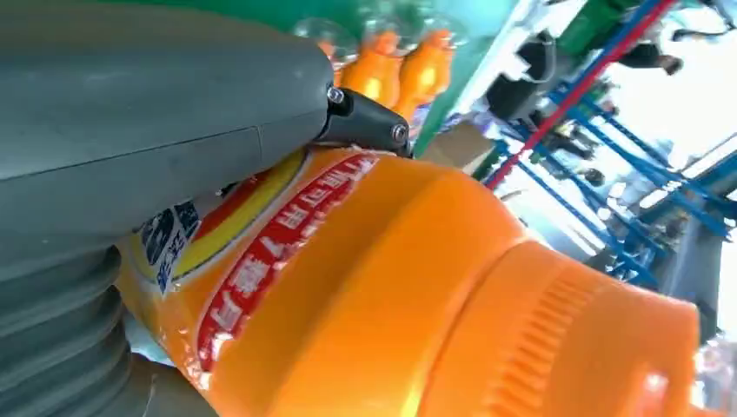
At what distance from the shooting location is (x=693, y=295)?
9.659 feet

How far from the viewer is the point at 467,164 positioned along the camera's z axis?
0.958 m
